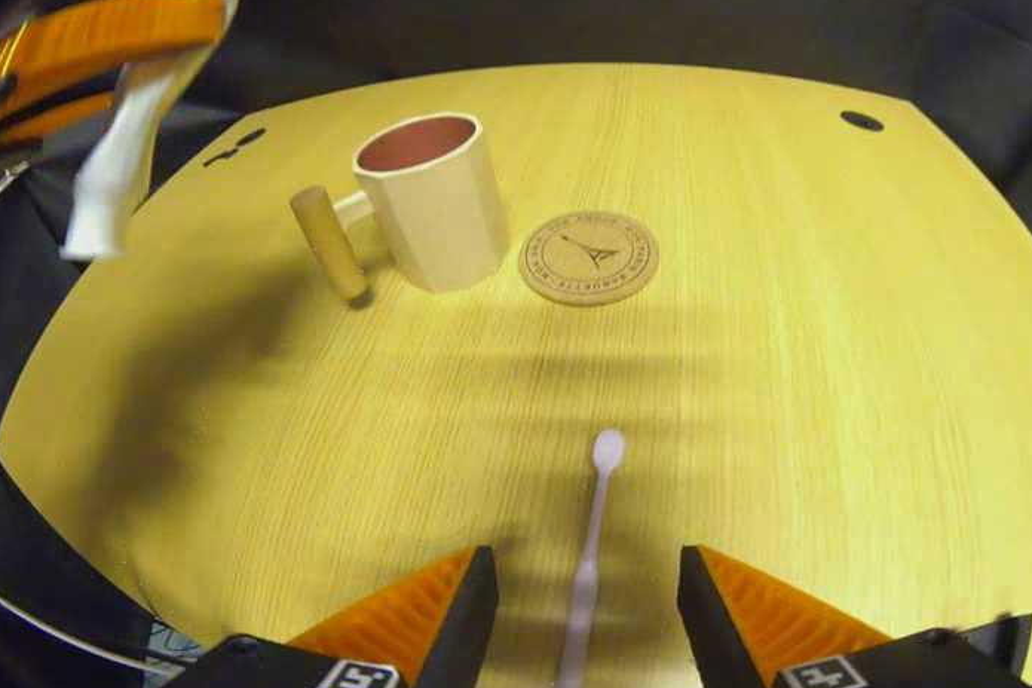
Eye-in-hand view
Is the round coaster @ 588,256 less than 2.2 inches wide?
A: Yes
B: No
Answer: B
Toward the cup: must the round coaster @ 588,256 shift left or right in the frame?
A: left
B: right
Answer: A
